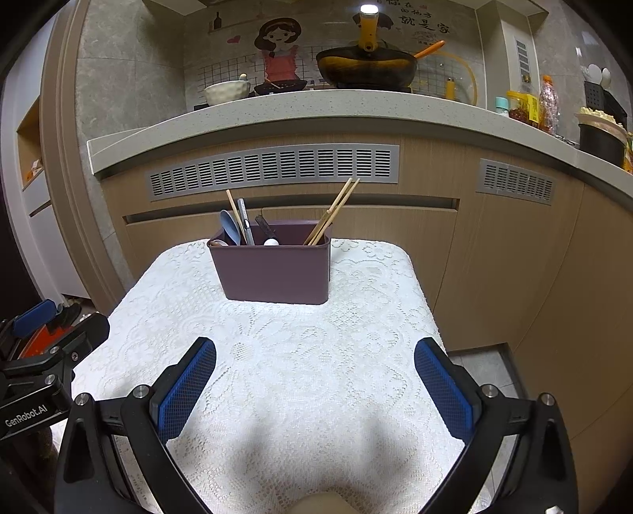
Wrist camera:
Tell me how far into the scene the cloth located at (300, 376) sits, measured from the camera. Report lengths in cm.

Around 27.7 cm.

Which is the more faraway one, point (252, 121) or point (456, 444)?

Point (252, 121).

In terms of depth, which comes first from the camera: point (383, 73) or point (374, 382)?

Point (374, 382).

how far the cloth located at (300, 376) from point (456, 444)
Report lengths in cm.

Around 20.3 cm.

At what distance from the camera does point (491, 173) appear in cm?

Around 41.5 cm.

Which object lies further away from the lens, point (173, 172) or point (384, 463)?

Point (173, 172).

